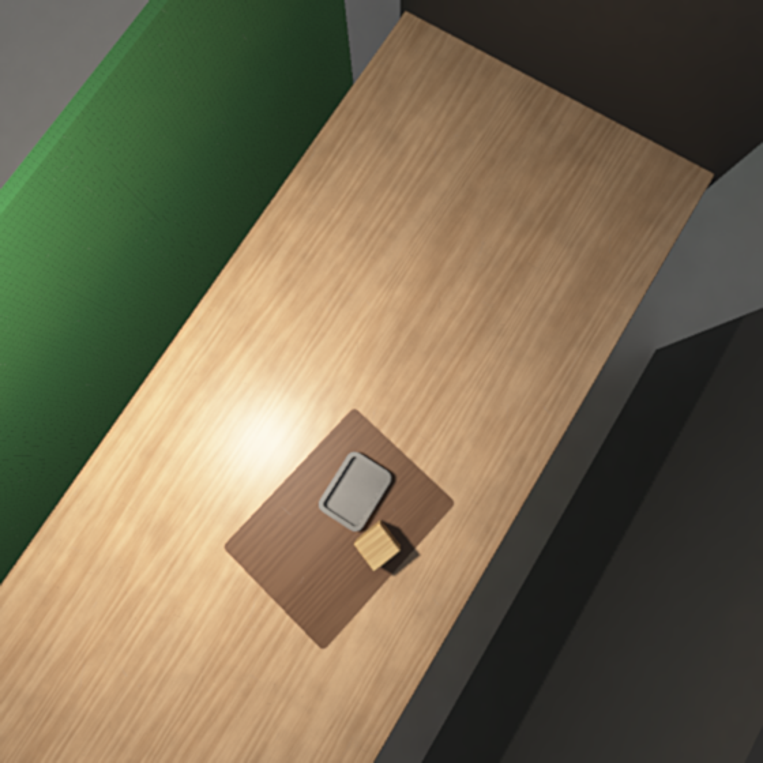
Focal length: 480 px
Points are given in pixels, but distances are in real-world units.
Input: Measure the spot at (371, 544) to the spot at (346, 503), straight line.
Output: ~75 mm
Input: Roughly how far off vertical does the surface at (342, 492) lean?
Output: ~89 degrees
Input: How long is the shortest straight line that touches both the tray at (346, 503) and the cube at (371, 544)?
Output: ~8 mm
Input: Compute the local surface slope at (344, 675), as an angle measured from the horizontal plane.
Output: ~0 degrees
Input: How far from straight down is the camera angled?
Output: ~9 degrees
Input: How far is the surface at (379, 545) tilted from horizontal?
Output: ~0 degrees
